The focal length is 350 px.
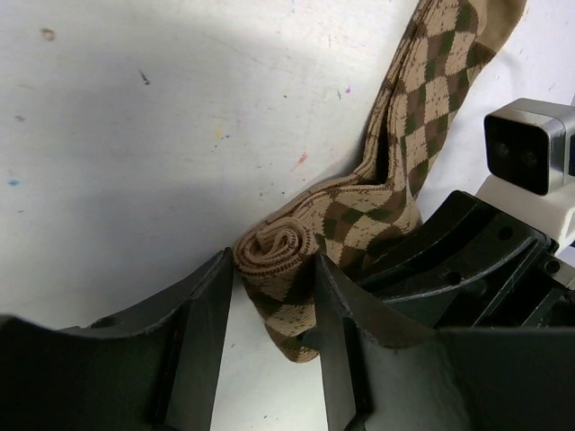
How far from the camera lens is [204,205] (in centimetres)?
13.8

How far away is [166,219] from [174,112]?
38 millimetres

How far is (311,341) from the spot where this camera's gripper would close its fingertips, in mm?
53

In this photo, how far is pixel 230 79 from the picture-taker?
129mm

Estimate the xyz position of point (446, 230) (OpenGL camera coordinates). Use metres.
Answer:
(0.088, -0.007, -0.191)

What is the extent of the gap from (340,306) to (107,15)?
0.335 ft

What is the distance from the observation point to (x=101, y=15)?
0.097m

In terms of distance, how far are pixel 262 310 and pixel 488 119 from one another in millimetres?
164

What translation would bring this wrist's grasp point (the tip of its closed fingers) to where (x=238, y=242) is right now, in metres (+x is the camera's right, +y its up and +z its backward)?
(-0.015, 0.007, -0.005)

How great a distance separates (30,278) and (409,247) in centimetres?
17.2

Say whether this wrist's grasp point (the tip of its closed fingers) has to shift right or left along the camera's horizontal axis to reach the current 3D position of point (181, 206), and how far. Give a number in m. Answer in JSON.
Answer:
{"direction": "left", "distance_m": 0.033}

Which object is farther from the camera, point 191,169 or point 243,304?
point 243,304

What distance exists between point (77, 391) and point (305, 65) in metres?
0.141

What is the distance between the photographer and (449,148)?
0.871 ft

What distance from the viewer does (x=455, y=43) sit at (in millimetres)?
204

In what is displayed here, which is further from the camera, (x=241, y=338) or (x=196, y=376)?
(x=241, y=338)

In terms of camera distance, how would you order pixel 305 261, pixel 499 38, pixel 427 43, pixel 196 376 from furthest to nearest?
pixel 499 38 → pixel 427 43 → pixel 305 261 → pixel 196 376

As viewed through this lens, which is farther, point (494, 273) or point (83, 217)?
point (494, 273)

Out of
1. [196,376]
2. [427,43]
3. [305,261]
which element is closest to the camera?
[196,376]

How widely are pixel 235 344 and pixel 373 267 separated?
0.083 metres

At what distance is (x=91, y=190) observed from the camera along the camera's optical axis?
4.29 inches

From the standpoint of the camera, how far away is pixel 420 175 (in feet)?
0.745

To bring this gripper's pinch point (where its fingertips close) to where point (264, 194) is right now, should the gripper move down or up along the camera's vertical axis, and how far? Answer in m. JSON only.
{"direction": "up", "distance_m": 0.028}

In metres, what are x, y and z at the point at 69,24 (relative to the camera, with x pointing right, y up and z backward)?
(-0.058, 0.051, -0.092)

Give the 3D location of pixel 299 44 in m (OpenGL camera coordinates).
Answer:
(0.006, 0.071, -0.144)

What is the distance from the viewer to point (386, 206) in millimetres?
196

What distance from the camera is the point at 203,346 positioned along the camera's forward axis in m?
0.099
